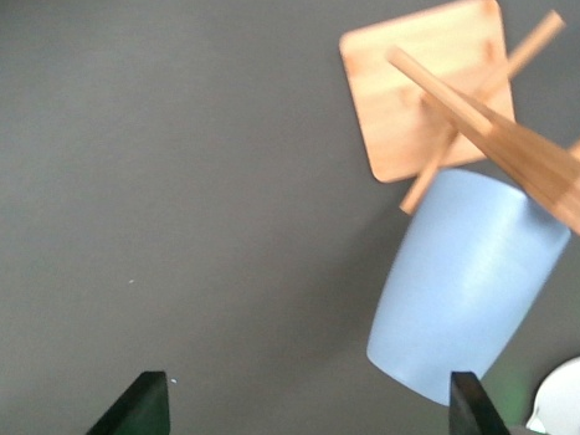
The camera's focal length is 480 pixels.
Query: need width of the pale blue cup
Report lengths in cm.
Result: 7 cm.
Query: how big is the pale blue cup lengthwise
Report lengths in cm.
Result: 11 cm.
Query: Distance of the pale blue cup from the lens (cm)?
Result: 22 cm.
